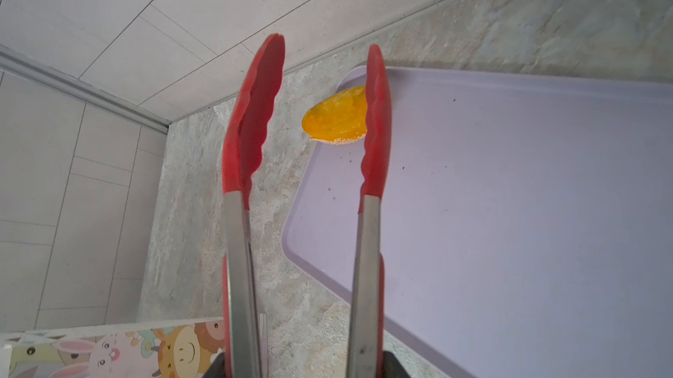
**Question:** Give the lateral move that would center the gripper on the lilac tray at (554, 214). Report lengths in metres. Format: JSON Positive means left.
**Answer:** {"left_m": -0.217}

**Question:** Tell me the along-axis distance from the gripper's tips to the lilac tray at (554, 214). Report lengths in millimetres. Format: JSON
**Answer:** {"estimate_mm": 150}

